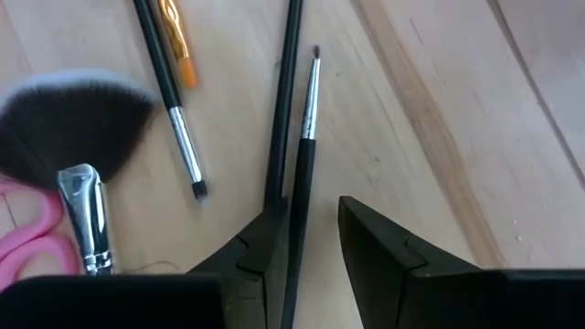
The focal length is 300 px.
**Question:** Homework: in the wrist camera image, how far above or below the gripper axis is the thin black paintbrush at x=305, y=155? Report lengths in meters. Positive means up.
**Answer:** 0.018

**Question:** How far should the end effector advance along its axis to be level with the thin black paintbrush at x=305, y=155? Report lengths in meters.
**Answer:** 0.012

